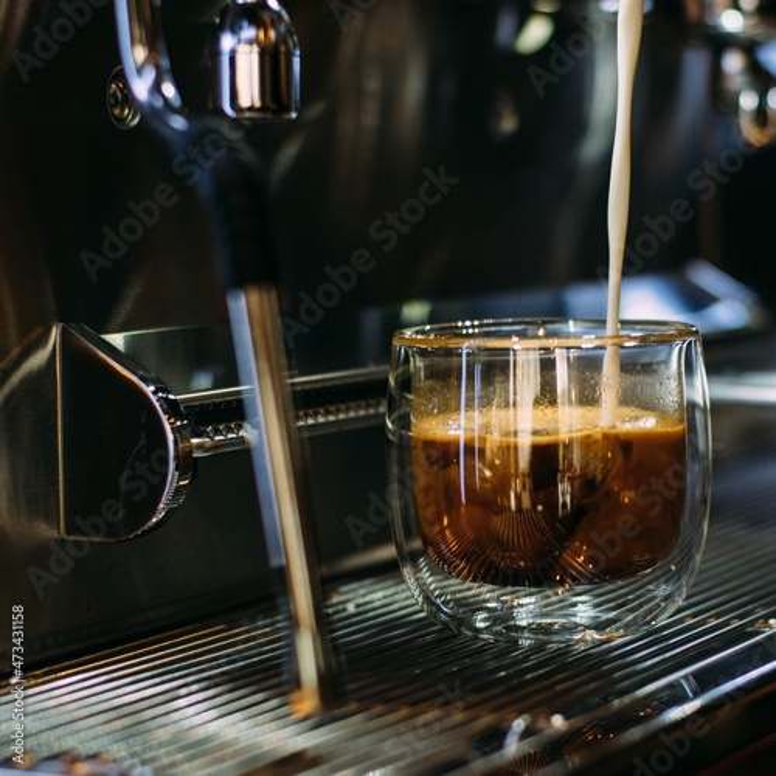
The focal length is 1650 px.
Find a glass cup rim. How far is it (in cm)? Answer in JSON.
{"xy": [542, 334], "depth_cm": 47.6}
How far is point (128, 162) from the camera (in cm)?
44.9
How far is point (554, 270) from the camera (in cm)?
57.3
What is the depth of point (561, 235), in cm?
57.5
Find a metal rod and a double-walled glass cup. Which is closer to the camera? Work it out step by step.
Metal rod: at (283, 486), depth ≈ 35.0 cm
Double-walled glass cup: at (548, 475), depth ≈ 41.2 cm
Depths: 35.0 < 41.2
Closer to the camera: metal rod
